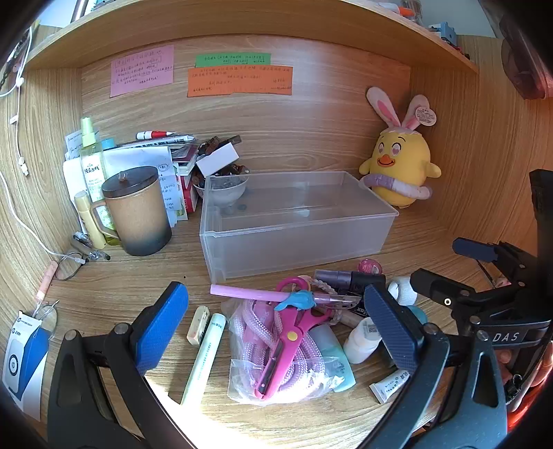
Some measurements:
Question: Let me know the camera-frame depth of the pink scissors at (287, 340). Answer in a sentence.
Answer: The z-distance from the camera to the pink scissors at (287, 340) is 155 millimeters.

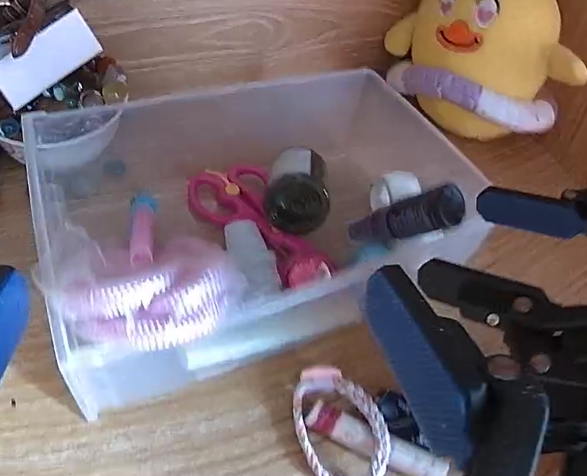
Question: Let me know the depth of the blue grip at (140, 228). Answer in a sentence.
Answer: The z-distance from the camera to the blue grip at (140, 228) is 212 millimeters.

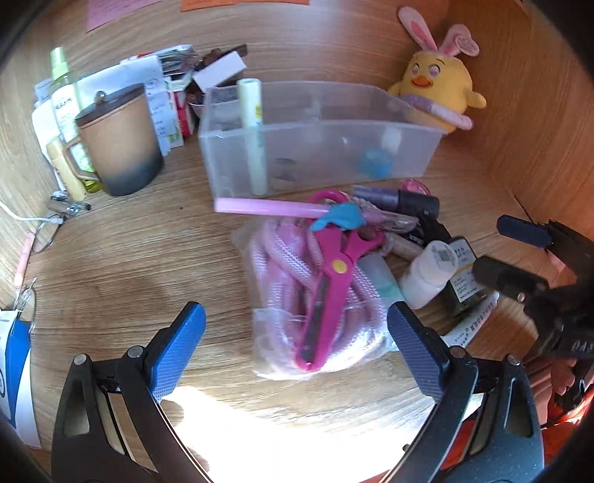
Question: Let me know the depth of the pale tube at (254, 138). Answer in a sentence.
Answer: The z-distance from the camera to the pale tube at (254, 138) is 154 millimeters.

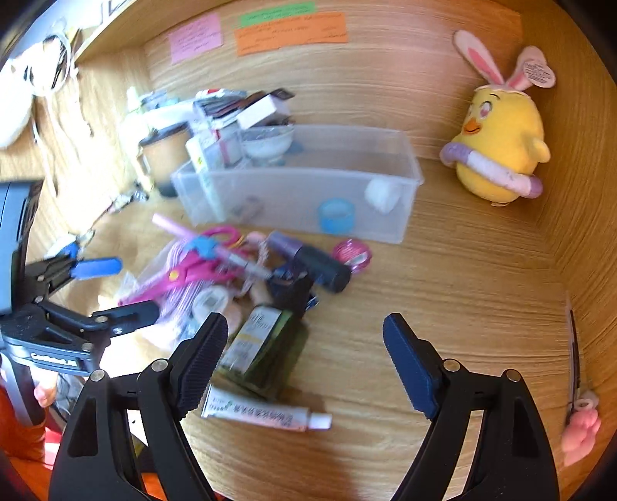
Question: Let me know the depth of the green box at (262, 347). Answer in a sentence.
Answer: The z-distance from the camera to the green box at (262, 347) is 121 millimeters.

